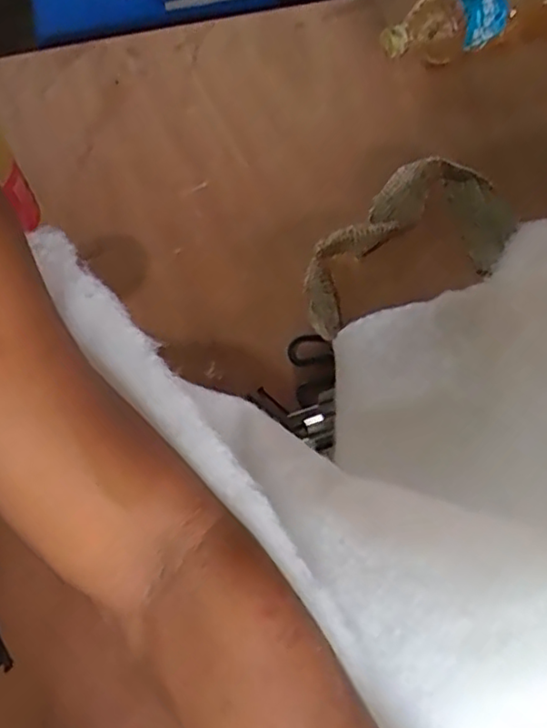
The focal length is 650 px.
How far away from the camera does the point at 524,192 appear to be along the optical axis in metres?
0.787

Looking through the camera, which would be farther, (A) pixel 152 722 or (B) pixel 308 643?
(A) pixel 152 722

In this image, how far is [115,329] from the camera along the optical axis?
12.04 inches

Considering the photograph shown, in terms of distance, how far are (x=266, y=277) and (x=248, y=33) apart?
1.209 feet

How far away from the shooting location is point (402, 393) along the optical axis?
47.2 cm

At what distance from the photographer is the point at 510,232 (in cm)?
62.1

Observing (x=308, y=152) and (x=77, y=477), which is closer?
(x=77, y=477)

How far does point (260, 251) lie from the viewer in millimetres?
654

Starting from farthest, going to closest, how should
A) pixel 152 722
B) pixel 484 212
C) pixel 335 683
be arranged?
pixel 484 212
pixel 152 722
pixel 335 683

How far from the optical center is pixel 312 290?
0.619 metres

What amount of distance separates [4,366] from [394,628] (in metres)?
0.247

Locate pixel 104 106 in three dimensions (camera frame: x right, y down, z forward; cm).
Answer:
(-19.7, -30.1, 75.8)

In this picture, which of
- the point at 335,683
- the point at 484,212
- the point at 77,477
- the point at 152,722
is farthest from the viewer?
the point at 484,212

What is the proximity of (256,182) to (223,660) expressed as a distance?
529 millimetres

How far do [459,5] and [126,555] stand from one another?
2.319ft

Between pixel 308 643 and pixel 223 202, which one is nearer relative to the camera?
pixel 308 643

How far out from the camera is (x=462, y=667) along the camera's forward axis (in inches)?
13.43

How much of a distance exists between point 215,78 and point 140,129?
12.3 cm

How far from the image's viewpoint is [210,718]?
11.90 inches

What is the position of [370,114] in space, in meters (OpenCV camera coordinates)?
(0.112, -0.288, 0.739)

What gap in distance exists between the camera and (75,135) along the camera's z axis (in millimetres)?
744

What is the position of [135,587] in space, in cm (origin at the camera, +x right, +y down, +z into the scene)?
(-6.7, 10.9, 31.6)

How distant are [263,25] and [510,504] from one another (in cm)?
68.2
